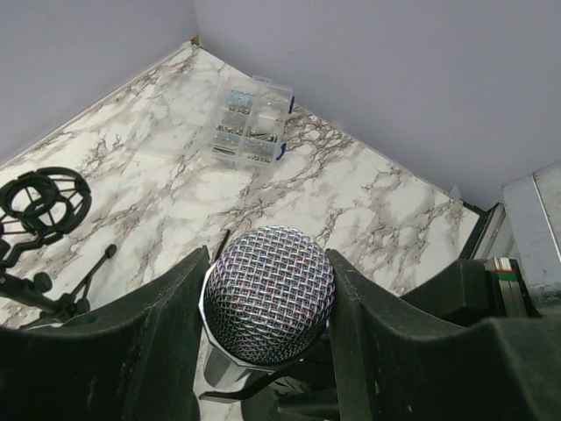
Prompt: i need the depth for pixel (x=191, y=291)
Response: Approximately 11.7 cm.

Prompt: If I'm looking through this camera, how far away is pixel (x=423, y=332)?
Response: About 6.3 cm from the camera.

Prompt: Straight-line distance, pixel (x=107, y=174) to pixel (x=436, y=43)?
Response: It's about 57.0 cm.

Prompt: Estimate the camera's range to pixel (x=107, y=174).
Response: I'd estimate 59.3 cm.

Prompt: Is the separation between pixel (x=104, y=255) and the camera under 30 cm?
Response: no

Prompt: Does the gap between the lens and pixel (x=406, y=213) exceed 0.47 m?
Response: yes

